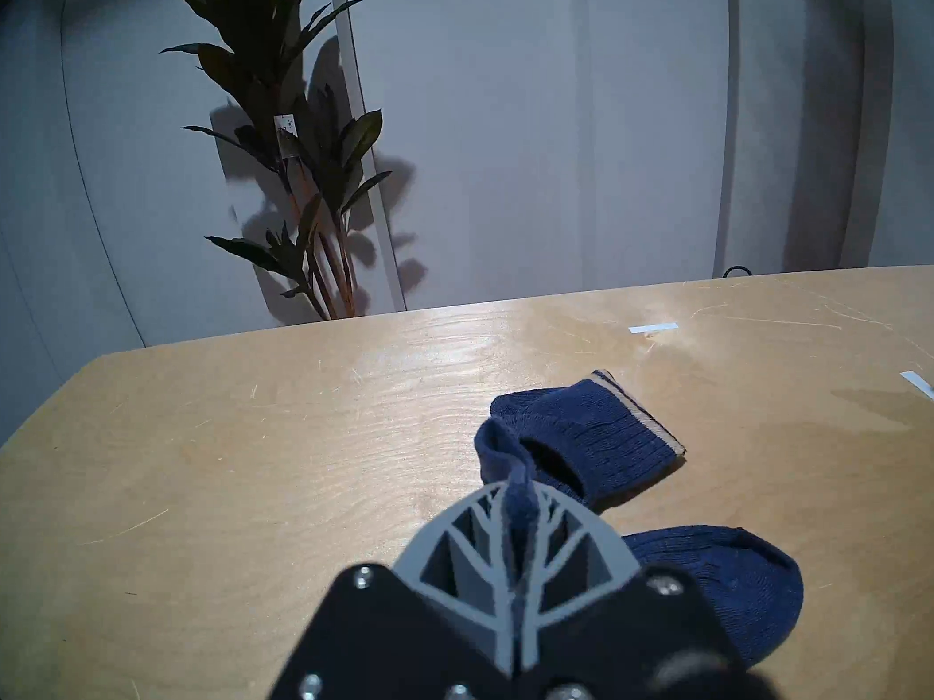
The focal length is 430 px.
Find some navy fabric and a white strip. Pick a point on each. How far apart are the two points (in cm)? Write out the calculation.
Navy fabric: at (751, 584), depth ≈ 16.6 cm
White strip: at (912, 377), depth ≈ 29.0 cm
Difference across the image ≈ 22.2 cm
Depth difference = 29.0 - 16.6 = 12.4 cm
Total distance = √(difference across the image² + depth difference²) = √(22.2² + 12.4²) = 25.4 cm
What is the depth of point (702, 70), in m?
1.353
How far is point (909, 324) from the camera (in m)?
0.358
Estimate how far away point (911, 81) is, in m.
1.356
